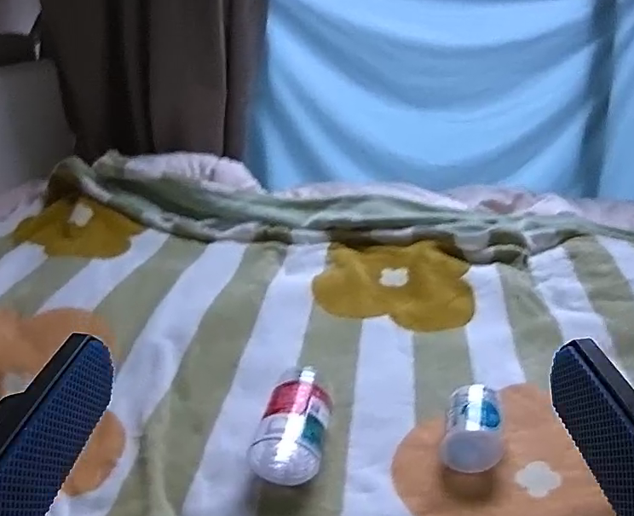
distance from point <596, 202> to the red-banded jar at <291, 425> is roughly 95.2 cm
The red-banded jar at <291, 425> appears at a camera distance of 44.8 cm.
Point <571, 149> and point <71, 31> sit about 129.9 cm from each other.
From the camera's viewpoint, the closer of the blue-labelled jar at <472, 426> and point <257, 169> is the blue-labelled jar at <472, 426>.
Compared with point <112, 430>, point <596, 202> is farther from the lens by 59.2 cm.
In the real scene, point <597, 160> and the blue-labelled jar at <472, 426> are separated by 110.4 cm, point to point.
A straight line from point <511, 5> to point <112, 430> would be 122.7 cm long.
